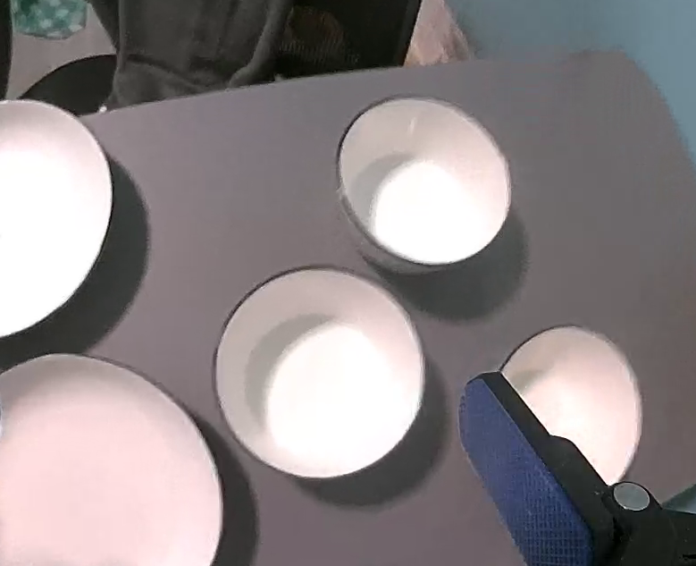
Quick sanity check: the surface at 594,418 more than 800 millimetres out from the camera?
A. Yes
B. No
B.
How far away from the viewer does the surface at 123,53 sit?
A. 304 millimetres
B. 543 millimetres
B.
Is the surface at 527,114 in excess of 200 millimetres from the lens?
A. Yes
B. No
A.
Tell me how far into the scene the surface at 75,0 sits, measured from the camera.
A. 1106 millimetres
B. 1661 millimetres
C. 2495 millimetres
A.
